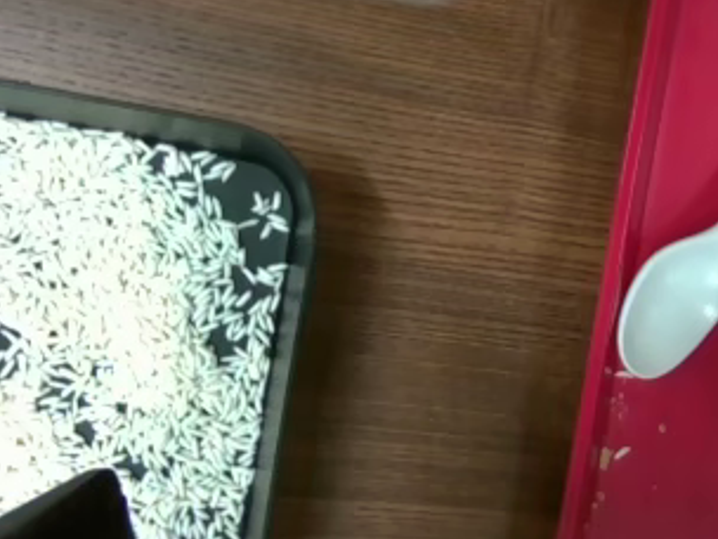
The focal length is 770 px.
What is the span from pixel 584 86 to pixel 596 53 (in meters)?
0.012

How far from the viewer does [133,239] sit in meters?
0.249

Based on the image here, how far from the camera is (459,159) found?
0.249 meters

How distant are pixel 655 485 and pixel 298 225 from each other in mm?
153

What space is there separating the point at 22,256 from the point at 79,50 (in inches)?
2.49

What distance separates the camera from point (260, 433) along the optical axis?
25.6 cm

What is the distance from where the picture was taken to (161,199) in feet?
0.811

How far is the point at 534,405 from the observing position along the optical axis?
0.260 metres

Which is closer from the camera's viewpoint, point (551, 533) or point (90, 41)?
point (90, 41)

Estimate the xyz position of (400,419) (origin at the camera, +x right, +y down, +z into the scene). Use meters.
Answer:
(0.015, 0.050, 0.261)

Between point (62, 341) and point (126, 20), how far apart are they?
9.9 centimetres

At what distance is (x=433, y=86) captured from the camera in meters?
0.246

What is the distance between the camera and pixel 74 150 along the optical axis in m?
0.245

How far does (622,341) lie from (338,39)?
135 mm

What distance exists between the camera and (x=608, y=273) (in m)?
0.250

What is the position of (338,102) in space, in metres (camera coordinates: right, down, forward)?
(-0.005, -0.053, 0.247)

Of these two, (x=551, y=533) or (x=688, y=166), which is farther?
(x=551, y=533)

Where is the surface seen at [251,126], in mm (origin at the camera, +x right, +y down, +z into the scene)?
(-32, -45, 248)

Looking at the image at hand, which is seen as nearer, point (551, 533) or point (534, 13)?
point (534, 13)

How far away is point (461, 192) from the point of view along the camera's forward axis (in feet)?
0.822

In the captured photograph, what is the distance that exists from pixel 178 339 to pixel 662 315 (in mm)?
156
